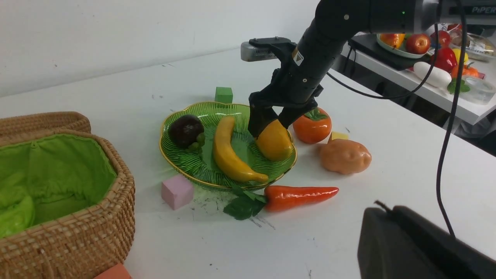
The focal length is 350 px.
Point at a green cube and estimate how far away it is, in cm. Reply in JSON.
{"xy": [223, 91], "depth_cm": 74.4}
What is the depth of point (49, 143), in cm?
44.6
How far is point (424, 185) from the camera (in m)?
0.666
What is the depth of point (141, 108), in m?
0.722
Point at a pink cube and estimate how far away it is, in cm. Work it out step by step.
Pixel: (178, 189)
Endpoints: (163, 198), (191, 184)
Size in the image = √((191 - 163)² + (198 - 184)²) = 31 px
Physical size ≈ 5.0 cm
Depth = focal length × physical size / size in the image = 350 × 5.0 / 31 = 56.5 cm
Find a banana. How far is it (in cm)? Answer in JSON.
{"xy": [235, 167], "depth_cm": 56.8}
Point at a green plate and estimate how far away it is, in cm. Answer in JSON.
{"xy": [193, 164], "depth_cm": 59.7}
